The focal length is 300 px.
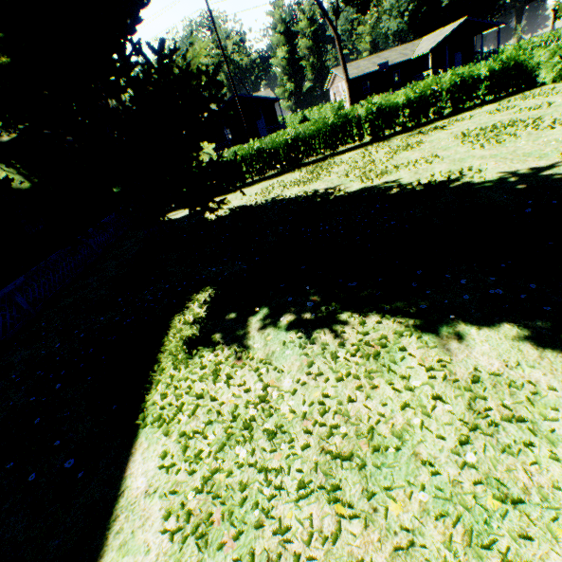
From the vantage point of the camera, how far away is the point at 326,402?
3.46 meters

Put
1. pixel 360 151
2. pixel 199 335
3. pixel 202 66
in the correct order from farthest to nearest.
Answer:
pixel 360 151 > pixel 202 66 > pixel 199 335

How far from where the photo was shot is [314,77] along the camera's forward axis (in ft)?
258

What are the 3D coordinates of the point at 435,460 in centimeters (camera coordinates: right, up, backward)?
(134, -156, -262)

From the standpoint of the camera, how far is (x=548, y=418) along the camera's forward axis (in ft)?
8.48

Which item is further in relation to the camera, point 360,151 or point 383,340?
point 360,151

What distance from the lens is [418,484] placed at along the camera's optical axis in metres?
2.39

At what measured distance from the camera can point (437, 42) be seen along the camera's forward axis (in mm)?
40817

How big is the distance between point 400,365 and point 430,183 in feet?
22.6

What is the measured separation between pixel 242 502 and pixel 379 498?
1221 millimetres

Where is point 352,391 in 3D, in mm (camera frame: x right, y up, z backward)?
(817, -1275, -3477)

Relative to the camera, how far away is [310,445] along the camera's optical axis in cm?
306

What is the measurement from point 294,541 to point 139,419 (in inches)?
99.8

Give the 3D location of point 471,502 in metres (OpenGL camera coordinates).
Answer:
(1.46, -1.69, -2.30)

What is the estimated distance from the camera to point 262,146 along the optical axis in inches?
685

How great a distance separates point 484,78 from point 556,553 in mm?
23168

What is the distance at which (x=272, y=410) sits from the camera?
3585 mm

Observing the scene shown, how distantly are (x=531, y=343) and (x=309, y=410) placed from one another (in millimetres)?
2555

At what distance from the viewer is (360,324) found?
14.4 feet

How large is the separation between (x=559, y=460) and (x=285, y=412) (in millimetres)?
2419

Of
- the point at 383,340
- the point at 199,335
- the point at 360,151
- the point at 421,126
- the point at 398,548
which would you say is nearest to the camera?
the point at 398,548

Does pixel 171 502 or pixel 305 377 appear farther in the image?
pixel 305 377

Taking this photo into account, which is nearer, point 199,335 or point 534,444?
point 534,444
